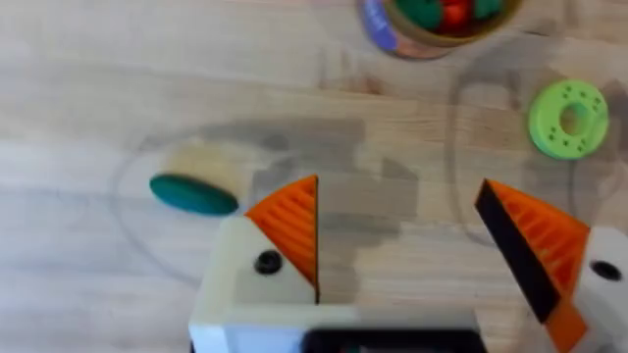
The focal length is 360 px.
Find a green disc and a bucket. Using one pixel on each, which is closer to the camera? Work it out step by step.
Green disc: at (570, 96), depth ≈ 40.3 cm
Bucket: at (406, 40), depth ≈ 33.6 cm
Comparison: 33.6 < 40.3
Closer: bucket
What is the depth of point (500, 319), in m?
0.44
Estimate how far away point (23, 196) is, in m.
0.37
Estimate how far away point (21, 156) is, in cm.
36.9
